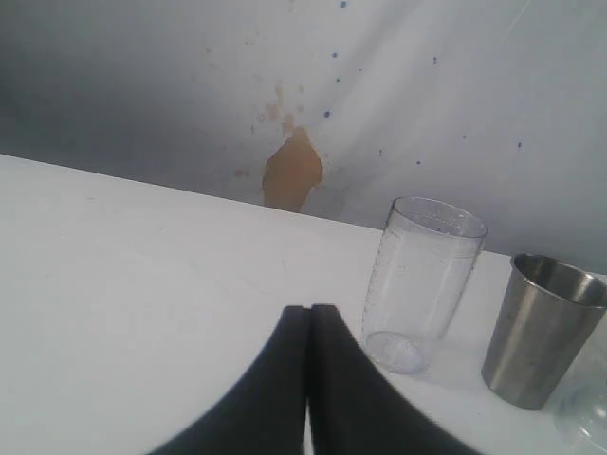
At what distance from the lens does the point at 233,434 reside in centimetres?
6.4

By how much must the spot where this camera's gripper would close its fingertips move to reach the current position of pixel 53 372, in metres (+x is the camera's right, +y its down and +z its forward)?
(-0.193, 0.095, 0.243)

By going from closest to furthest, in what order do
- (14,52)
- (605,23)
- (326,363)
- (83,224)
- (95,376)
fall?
(326,363), (95,376), (83,224), (605,23), (14,52)

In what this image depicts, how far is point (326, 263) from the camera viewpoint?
0.620 meters

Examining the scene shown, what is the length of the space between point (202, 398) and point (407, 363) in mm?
190

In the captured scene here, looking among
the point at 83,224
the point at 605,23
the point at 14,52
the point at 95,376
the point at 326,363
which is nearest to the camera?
the point at 326,363

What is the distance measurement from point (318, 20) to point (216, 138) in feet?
0.899

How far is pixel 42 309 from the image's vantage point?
0.427m

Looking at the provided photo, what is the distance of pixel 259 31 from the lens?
31.03 inches

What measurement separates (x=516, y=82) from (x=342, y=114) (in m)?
0.287

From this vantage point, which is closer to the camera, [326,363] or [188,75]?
[326,363]

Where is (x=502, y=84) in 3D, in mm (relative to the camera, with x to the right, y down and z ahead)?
(329, -200, 775)

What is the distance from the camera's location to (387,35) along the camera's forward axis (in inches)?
30.22

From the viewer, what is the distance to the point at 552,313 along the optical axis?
39.2 cm

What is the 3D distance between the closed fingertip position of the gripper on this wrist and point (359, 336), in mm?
378

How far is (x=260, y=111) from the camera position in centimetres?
83.8

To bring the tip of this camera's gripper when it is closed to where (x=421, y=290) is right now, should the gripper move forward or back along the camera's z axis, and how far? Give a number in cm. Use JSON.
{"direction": "forward", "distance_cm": 28.0}

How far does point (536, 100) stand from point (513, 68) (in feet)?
0.221

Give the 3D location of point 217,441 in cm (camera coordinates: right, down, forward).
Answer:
(-1.1, 3.1, 6.2)

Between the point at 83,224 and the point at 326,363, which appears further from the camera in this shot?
the point at 83,224

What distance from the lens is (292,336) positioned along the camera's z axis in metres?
0.096

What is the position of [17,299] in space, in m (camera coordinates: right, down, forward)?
(-0.260, 0.085, 0.432)

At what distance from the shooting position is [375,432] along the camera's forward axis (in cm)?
6.5

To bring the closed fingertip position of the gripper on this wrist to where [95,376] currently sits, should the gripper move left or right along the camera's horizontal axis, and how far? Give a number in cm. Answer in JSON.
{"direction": "left", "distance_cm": 16.3}

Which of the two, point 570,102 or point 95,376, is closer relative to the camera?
point 95,376

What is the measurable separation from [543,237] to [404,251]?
585 millimetres

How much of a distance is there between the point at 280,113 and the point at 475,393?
1.843 feet
